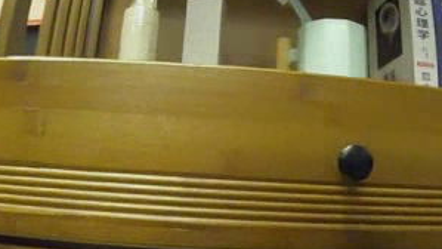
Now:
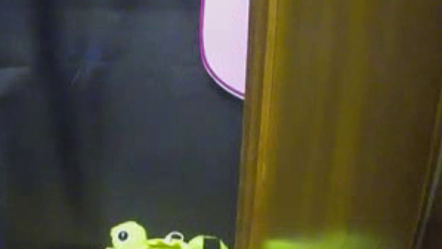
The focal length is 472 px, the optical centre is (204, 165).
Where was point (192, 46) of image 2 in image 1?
out of view
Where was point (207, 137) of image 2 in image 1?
out of view
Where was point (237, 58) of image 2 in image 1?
out of view
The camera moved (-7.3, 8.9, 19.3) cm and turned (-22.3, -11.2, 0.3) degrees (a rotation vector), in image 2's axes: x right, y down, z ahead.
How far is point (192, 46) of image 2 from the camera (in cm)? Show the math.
Same point in image 1: out of view, so can't triangulate
Depth ≈ 71.4 cm
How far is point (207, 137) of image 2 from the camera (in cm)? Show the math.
Same point in image 1: out of view, so can't triangulate
Depth ≈ 75.6 cm
